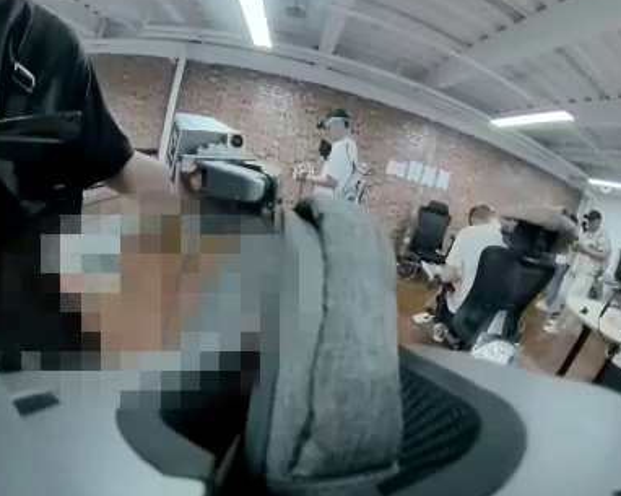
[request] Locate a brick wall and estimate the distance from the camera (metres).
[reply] [288, 147], 3.27 metres
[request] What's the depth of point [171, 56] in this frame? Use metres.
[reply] 2.59
